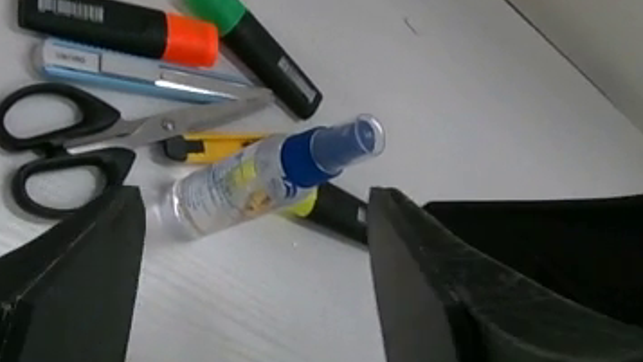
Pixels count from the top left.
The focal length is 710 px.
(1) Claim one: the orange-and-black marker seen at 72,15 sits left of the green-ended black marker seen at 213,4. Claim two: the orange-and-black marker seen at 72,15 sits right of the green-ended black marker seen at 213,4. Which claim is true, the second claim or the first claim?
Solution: the first claim
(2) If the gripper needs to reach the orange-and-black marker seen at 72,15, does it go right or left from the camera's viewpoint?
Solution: left
